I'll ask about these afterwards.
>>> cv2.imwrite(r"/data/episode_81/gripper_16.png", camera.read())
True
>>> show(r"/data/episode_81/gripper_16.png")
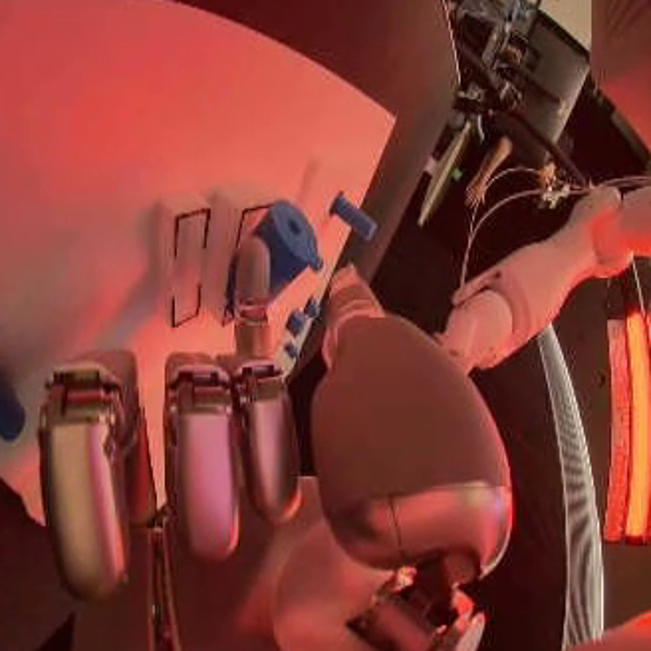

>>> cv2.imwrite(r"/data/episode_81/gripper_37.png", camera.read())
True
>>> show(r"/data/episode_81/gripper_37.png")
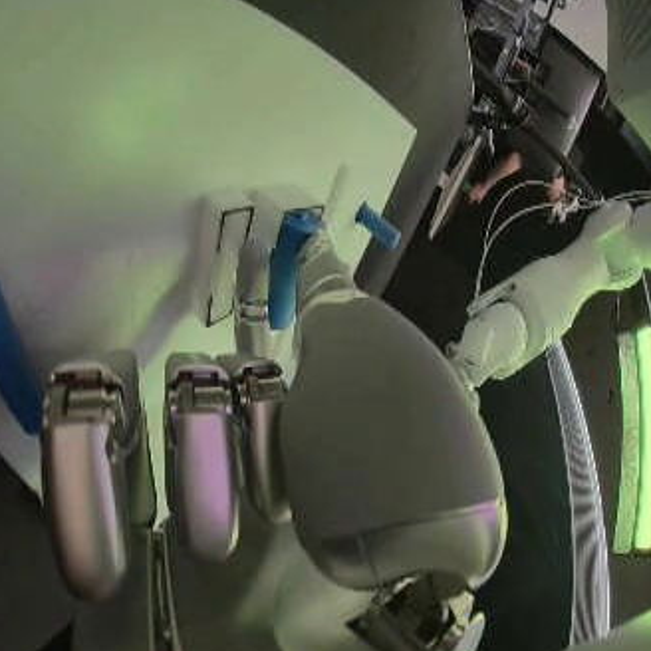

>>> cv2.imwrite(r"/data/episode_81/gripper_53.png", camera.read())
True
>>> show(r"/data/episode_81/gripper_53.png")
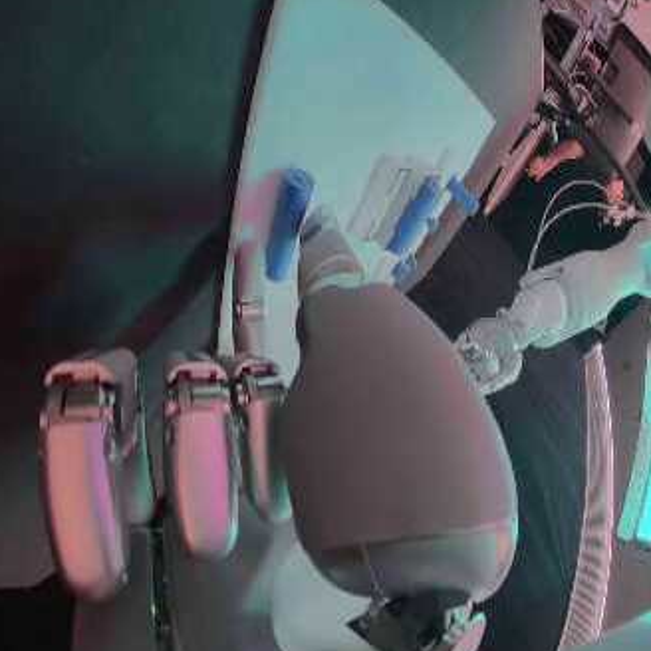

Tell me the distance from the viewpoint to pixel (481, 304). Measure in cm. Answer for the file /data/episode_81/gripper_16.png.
36.0 cm.
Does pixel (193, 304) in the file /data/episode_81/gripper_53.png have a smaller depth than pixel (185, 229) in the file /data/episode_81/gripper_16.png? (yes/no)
No.
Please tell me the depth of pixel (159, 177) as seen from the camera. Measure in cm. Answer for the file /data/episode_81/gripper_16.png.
9.2 cm.
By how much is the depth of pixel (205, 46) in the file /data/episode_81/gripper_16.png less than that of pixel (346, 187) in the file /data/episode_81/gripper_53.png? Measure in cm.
8.5 cm.
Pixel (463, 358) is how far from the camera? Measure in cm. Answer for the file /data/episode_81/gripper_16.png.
34.3 cm.
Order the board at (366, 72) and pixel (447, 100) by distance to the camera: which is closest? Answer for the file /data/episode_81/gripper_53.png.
The board at (366, 72).
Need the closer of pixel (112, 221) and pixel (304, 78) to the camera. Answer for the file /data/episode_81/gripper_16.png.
Pixel (112, 221).
